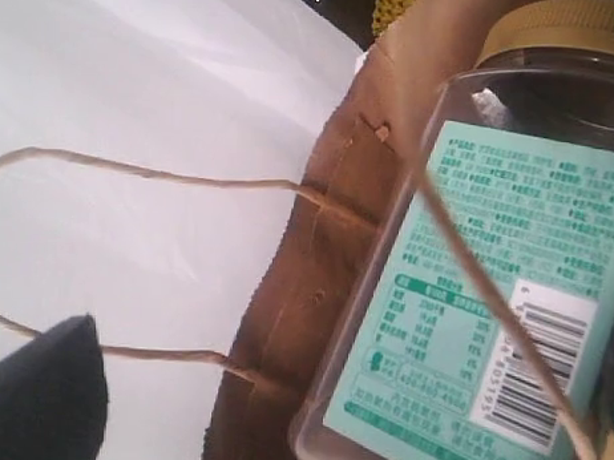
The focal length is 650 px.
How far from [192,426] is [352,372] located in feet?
1.400

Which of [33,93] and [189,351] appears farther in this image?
[189,351]

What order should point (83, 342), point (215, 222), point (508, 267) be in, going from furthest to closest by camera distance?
1. point (215, 222)
2. point (508, 267)
3. point (83, 342)

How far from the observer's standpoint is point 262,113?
27.56 inches

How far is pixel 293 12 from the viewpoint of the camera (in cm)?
75.8

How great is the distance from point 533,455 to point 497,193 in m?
0.067

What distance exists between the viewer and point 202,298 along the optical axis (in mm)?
607

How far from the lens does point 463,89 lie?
0.196 m

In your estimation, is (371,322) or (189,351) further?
(189,351)

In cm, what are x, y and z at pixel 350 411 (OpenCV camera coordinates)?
(1.2, 4.8, 17.9)

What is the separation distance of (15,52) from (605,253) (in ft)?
1.588

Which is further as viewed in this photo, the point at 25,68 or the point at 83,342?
the point at 25,68

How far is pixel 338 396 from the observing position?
0.183 meters

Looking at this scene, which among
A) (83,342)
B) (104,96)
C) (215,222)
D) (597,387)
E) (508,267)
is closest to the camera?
(83,342)

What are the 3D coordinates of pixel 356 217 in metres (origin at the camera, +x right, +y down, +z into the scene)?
(0.019, -0.005, 0.244)

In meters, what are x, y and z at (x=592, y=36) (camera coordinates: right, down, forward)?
(0.079, -0.054, 0.175)

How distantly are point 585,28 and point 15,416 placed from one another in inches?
6.51

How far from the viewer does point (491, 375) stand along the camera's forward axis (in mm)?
159

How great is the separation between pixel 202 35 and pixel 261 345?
49.3 centimetres

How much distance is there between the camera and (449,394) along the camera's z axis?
163 millimetres

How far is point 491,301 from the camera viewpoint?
0.164 meters

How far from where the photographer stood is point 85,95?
550mm

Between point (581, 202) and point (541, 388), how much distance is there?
4.8 centimetres
